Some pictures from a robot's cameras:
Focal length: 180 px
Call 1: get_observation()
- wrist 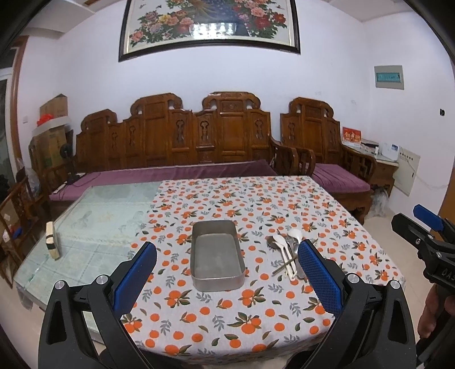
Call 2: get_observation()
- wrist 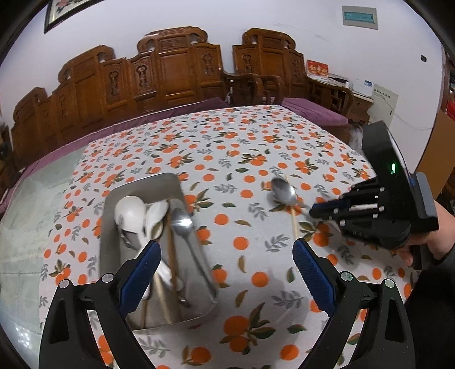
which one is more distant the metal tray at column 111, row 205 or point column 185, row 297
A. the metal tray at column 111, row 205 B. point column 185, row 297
A
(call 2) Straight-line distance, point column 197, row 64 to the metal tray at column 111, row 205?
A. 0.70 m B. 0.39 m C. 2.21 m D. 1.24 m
D
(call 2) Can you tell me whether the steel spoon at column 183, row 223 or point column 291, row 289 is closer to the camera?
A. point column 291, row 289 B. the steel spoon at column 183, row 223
A
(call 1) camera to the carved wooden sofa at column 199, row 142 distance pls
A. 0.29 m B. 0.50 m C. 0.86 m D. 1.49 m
D
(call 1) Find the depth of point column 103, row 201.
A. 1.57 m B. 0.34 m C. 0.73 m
C
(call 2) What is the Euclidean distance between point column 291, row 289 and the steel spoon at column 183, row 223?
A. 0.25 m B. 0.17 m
B
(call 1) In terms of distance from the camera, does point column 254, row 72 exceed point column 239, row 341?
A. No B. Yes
B
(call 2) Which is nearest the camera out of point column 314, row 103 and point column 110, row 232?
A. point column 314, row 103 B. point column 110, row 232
B
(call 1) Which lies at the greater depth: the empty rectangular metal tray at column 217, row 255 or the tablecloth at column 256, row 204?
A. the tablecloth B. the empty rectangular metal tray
A
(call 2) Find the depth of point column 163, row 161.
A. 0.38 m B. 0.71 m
A
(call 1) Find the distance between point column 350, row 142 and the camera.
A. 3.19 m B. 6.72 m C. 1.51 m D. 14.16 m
C
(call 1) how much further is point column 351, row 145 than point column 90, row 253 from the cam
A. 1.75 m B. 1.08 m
B
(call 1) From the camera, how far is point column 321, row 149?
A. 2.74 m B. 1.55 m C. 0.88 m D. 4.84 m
B
